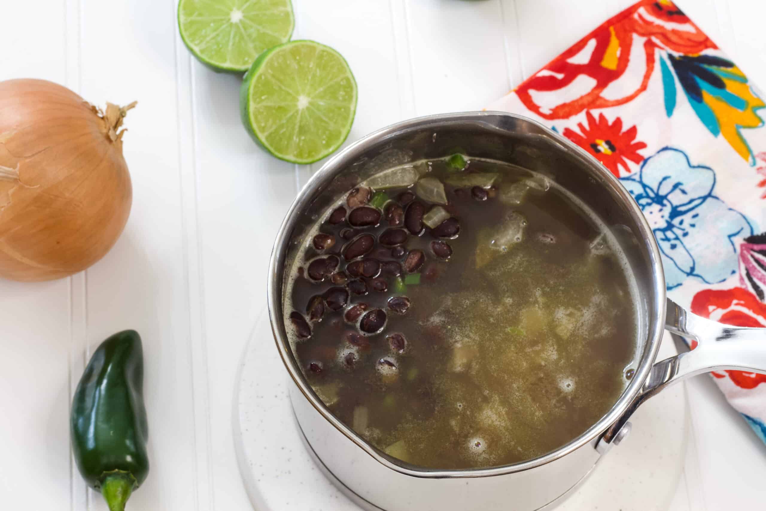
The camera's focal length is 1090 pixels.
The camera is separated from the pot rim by 41 centimetres.
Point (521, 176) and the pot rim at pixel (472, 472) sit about 16 centimetres from each other.
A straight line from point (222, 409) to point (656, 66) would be 29 centimetres long.
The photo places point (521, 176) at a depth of 51 centimetres.
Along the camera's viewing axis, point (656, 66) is 57 centimetres out.
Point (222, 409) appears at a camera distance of 53 centimetres.
